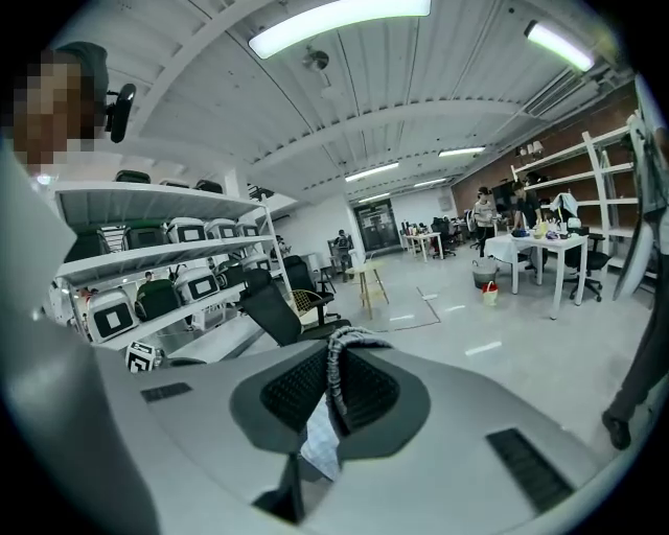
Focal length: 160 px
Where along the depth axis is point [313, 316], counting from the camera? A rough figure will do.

Depth: 1.7 m.

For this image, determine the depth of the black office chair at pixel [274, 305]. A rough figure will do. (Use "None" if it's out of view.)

Roughly 1.2 m.

